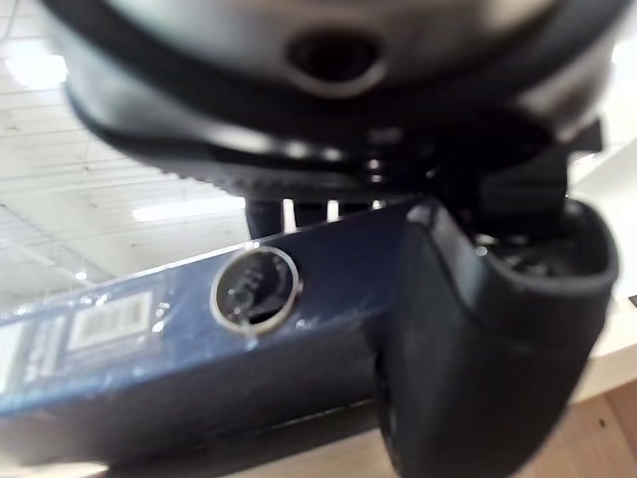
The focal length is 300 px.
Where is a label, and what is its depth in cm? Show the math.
Location: (117, 319)
Endpoints: (71, 332), (150, 310)
Apparent size = √((150 − 71)² + (332 − 310)²) = 82 px
Physical size ≈ 2.0 cm
Depth = focal length × physical size ÷ apparent size = 300 × 2.0 ÷ 82 = 7.3 cm
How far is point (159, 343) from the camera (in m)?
0.072
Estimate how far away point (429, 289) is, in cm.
5.2
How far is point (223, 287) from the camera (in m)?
0.074
